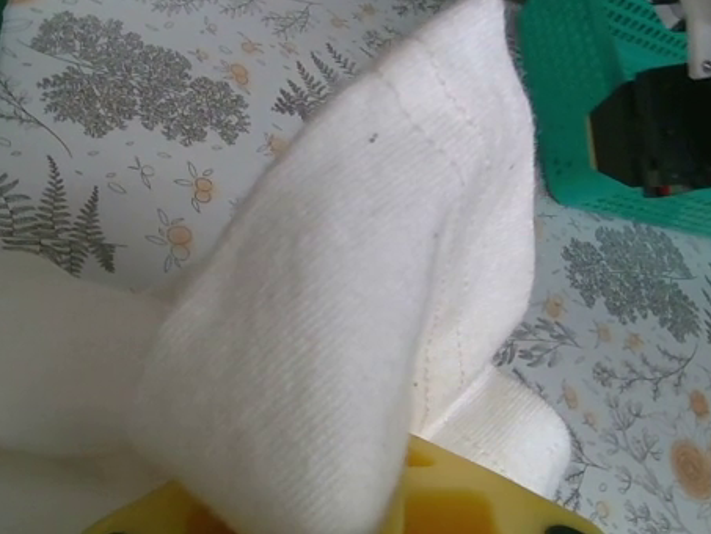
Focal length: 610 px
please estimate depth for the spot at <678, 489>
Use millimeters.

About 417 mm.

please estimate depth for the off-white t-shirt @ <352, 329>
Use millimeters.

About 57 mm.

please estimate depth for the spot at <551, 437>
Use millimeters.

About 105 mm.

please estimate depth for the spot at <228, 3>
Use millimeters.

About 415 mm.

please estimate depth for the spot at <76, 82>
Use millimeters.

About 331 mm.

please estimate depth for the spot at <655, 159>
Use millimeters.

About 324 mm.

